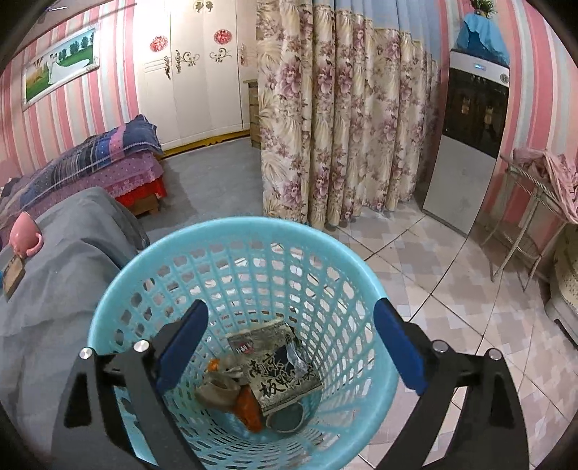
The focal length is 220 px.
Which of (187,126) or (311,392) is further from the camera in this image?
(187,126)

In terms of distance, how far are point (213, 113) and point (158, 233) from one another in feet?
6.117

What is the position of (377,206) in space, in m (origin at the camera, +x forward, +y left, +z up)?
(1.056, -0.442, 0.154)

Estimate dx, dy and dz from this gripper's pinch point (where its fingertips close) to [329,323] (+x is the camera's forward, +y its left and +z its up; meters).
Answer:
(0.106, -0.044, -0.061)

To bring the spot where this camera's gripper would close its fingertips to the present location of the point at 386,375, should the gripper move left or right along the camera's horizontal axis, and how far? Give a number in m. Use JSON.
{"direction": "right", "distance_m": 0.056}

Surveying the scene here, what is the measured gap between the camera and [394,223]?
1.100 m

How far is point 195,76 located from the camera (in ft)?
6.069

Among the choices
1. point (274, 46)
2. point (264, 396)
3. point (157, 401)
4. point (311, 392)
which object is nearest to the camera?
point (157, 401)

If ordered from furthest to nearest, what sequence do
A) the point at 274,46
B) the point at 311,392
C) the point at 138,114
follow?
the point at 138,114 → the point at 274,46 → the point at 311,392

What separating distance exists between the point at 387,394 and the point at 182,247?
0.230m

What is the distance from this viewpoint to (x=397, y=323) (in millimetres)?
83

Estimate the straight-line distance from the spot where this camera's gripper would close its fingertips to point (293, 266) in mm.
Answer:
125

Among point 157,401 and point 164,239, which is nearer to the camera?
point 157,401

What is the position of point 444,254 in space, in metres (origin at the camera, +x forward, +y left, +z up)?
(0.901, -0.761, -0.086)

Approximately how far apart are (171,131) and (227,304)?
8.257 feet

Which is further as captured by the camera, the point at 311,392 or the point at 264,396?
the point at 311,392

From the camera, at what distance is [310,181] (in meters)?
0.816

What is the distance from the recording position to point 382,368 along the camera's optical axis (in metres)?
0.114

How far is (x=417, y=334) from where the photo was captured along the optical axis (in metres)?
0.073

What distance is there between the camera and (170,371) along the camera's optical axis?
0.205 feet

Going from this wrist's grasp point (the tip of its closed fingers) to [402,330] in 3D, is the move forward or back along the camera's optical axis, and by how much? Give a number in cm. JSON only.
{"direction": "back", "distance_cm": 5.1}

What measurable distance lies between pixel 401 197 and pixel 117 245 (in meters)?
1.208

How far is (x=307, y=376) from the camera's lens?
249 millimetres

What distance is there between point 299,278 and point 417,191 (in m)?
1.425

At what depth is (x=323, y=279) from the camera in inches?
8.79

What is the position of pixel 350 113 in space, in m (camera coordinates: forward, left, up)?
(0.696, -0.219, 0.448)

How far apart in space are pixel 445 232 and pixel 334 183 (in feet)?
2.477
